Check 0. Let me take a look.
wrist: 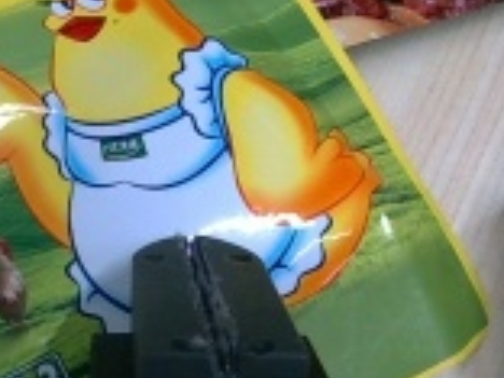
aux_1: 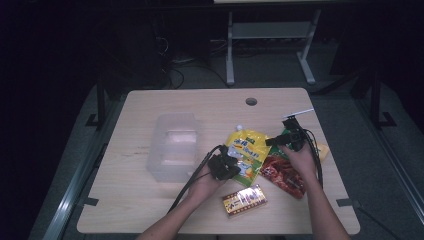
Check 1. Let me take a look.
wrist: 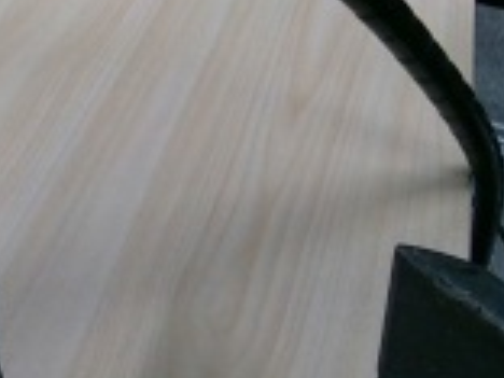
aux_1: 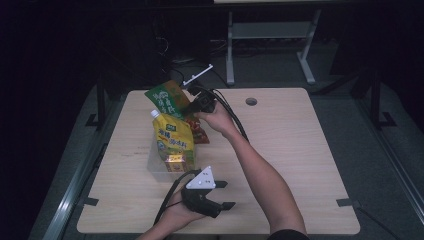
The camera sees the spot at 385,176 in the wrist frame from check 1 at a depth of 0.257 m.
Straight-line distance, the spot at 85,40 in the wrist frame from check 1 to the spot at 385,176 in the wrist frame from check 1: 0.124 m.
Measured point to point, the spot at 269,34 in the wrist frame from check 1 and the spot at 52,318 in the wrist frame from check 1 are 0.164 m apart.
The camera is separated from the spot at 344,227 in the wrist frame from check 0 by 0.120 m.
